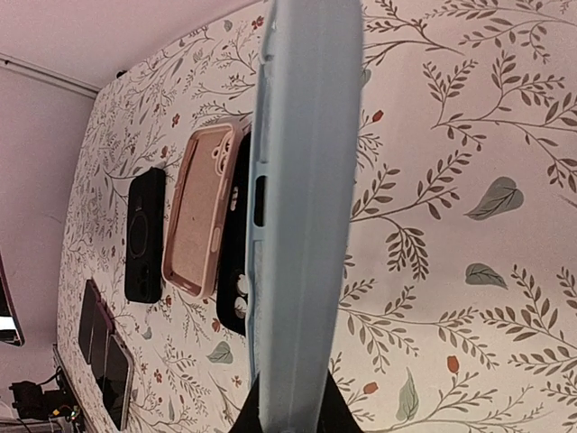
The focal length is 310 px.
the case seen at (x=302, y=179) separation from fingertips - 2.9 inches
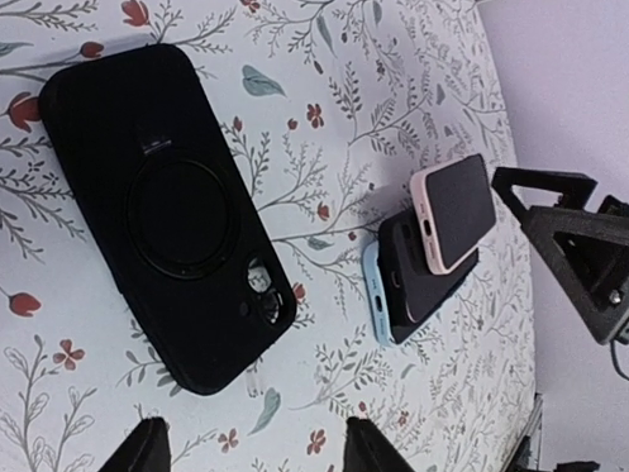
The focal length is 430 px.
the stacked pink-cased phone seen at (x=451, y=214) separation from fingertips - 10.1 inches
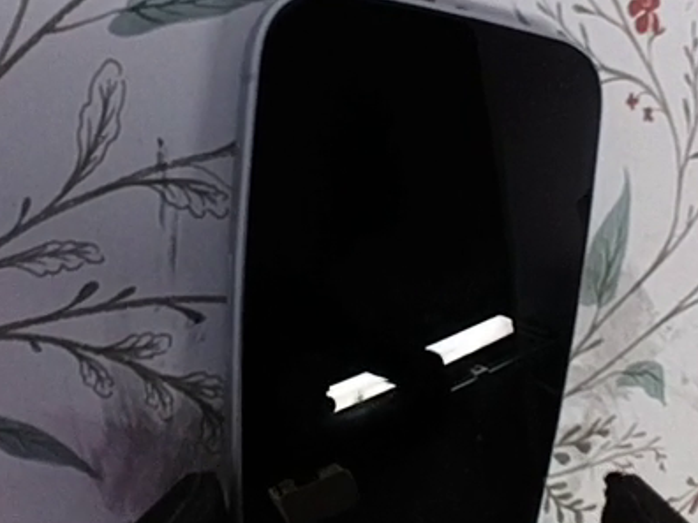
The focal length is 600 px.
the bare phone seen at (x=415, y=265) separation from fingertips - 1.7 inches
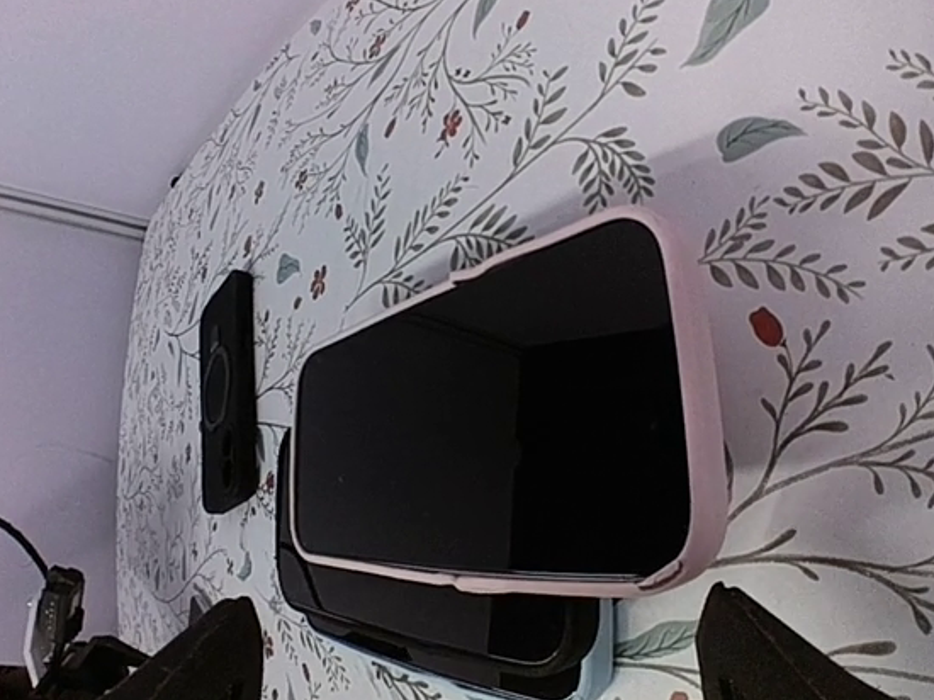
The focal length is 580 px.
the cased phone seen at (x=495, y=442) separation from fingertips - 1.8 inches
